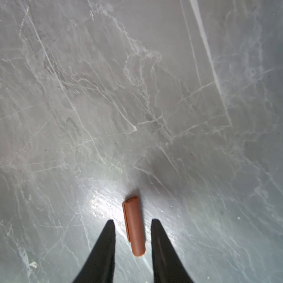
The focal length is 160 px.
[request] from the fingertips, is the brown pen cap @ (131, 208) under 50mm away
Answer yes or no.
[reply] yes
